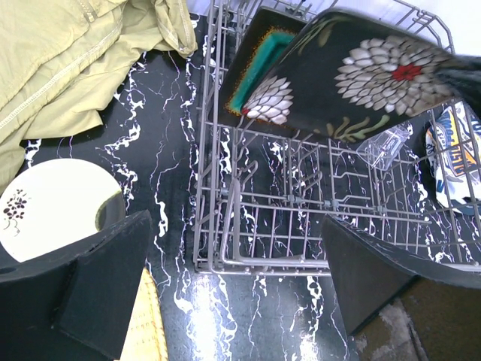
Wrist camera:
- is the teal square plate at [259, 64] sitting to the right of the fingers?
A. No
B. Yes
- B. Yes
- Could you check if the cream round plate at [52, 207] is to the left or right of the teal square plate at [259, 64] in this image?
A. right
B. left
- B. left
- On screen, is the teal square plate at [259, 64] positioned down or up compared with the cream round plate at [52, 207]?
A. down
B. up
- B. up
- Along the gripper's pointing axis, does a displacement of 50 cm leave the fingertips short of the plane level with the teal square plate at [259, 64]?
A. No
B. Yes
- A. No
